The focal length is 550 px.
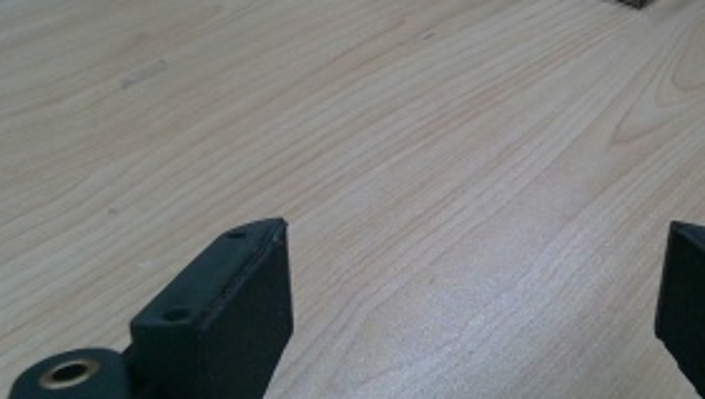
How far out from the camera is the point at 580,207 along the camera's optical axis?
0.538ft

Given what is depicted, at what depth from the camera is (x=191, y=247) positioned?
0.577ft

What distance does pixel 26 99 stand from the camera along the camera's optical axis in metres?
0.257

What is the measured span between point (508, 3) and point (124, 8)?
0.681 feet

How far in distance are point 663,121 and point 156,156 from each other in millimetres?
188

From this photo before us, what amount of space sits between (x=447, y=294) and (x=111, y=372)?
0.322 feet

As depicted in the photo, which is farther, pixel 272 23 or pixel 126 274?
pixel 272 23

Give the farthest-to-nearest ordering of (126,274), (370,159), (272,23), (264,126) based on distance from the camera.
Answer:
(272,23), (264,126), (370,159), (126,274)

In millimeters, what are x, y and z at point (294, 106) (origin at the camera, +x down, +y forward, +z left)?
(-37, 227, 22)

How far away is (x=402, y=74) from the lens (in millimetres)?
235

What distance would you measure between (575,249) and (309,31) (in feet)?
0.585

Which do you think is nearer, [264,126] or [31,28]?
[264,126]

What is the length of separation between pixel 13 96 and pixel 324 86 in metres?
0.138

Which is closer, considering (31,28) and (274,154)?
(274,154)

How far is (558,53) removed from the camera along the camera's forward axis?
23.2cm

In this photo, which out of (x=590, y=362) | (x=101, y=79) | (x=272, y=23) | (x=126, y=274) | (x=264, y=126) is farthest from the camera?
(x=272, y=23)

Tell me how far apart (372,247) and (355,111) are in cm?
7.3

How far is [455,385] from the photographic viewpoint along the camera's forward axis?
0.420 ft

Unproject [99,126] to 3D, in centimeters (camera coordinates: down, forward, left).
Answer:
(-2.9, 23.4, 10.0)

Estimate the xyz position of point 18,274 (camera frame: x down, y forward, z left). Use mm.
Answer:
(23, 178, 100)

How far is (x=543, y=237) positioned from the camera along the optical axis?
15.8 centimetres

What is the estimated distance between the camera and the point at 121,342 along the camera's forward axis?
0.152m

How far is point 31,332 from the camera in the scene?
16.0 cm
